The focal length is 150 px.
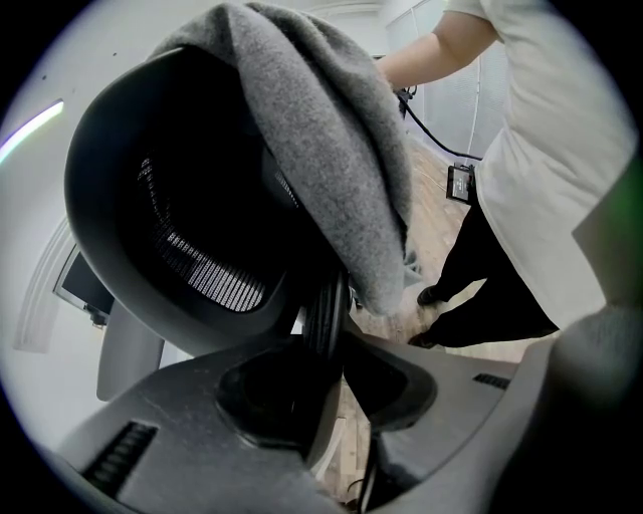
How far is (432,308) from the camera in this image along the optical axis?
95.8 centimetres

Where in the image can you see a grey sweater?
(332, 151)
